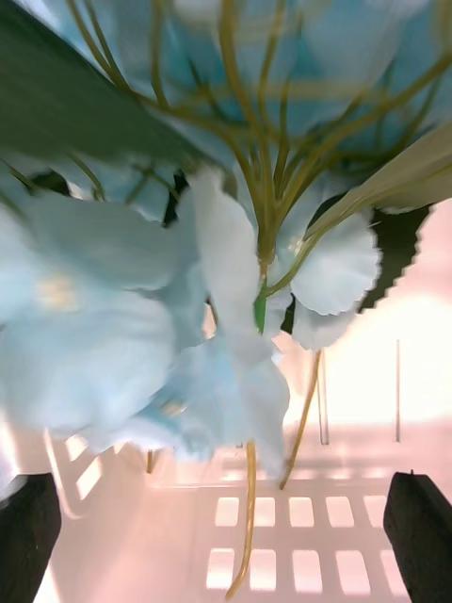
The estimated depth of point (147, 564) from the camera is 22 cm.
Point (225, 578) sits 21 cm from the camera.
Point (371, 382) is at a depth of 24 cm.
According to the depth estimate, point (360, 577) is 20 cm from the camera.
